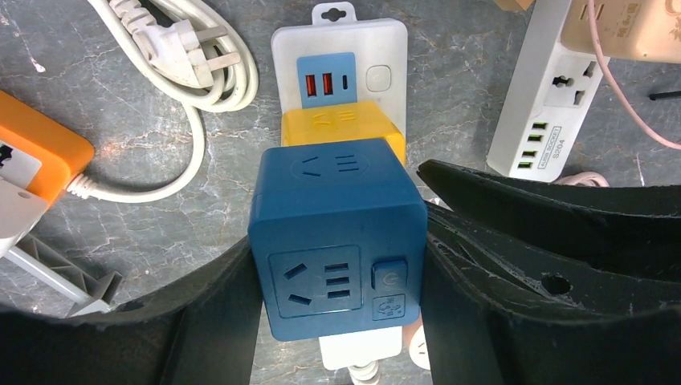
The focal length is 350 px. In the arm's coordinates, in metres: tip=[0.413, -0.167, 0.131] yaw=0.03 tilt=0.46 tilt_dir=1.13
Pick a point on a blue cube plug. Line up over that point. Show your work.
Blue cube plug: at (339, 224)
Where the gripper would land: (341, 236)
Gap right in the picture ≈ -0.006 m
Gap up in the picture ≈ 0.026 m
Picture right, in the arm's axes = (cos(yaw), sin(yaw)) = (cos(0.03), sin(0.03)) = (1.000, 0.030)
Picture up, in the arm's axes = (-sin(yaw), cos(yaw)) = (-0.030, 1.000)
Move = gap right * picture right + gap up * picture up = -0.006 * (1.000, 0.030) + 0.026 * (-0.030, 1.000) = (-0.007, 0.026) m
Target = tip + move = (0.413, -0.167) + (-0.007, 0.026) = (0.406, -0.141) m
Distance to move = sqrt((-0.007)^2 + 0.026^2) = 0.027 m
Lined up before moving (within 0.02 m)? 0.027 >= 0.02, so no
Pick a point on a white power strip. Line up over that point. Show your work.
White power strip: at (556, 75)
Where the gripper would land: (341, 236)
Gap right in the picture ≈ 0.169 m
Gap up in the picture ≈ 0.048 m
Picture right, in the arm's axes = (cos(yaw), sin(yaw)) = (cos(0.03), sin(0.03)) = (1.000, 0.030)
Picture up, in the arm's axes = (-sin(yaw), cos(yaw)) = (-0.030, 1.000)
Move = gap right * picture right + gap up * picture up = 0.169 * (1.000, 0.030) + 0.048 * (-0.030, 1.000) = (0.168, 0.053) m
Target = tip + move = (0.413, -0.167) + (0.168, 0.053) = (0.581, -0.114) m
Distance to move = sqrt(0.168^2 + 0.053^2) = 0.176 m
Lined up before moving (within 0.02 m)? 0.176 >= 0.02, so no
